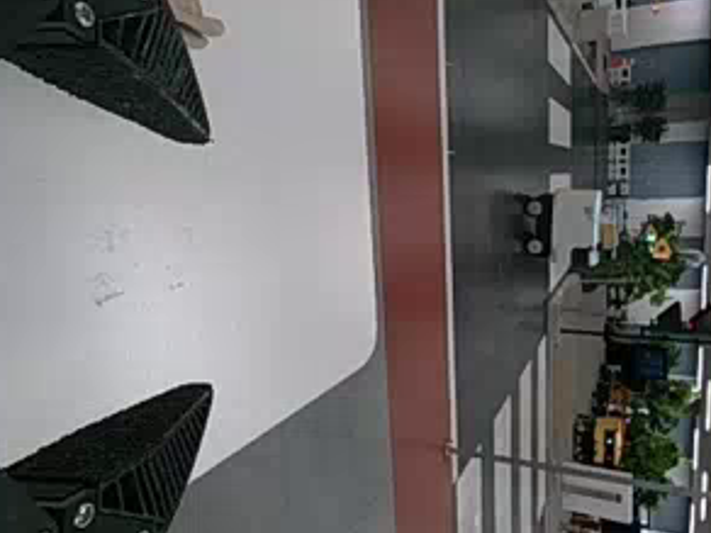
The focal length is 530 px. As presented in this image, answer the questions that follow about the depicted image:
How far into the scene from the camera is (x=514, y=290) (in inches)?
192.24

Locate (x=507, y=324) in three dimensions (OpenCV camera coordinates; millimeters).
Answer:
(1377, 527, 4650)

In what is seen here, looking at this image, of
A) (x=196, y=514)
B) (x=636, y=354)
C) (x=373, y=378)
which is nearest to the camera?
(x=196, y=514)

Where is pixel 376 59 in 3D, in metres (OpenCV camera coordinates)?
(0.095, -0.905, 2.299)

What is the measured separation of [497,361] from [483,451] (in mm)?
761

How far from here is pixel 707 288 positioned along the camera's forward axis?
36.993 ft

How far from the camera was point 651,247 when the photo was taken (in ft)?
27.875

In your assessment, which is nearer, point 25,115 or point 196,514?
point 25,115

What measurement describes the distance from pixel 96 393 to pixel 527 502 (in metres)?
6.181

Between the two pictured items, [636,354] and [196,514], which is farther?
[636,354]

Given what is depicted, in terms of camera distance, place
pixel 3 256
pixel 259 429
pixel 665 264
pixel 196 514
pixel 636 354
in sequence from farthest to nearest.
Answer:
pixel 636 354 → pixel 665 264 → pixel 196 514 → pixel 259 429 → pixel 3 256

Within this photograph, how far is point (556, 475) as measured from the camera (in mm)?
6765

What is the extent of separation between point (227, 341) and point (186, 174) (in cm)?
12.5

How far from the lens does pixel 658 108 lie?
12.442 metres

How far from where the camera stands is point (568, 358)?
763.1 centimetres

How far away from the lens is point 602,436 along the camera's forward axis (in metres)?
8.012

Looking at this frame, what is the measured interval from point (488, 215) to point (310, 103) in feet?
12.068

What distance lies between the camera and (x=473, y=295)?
12.173 ft

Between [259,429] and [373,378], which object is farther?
[373,378]

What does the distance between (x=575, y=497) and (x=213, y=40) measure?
7.575m

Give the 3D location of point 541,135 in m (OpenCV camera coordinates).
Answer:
(2.140, -1.510, 5.840)

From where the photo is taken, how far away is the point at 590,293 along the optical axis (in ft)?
29.433

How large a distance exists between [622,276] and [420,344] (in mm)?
6410
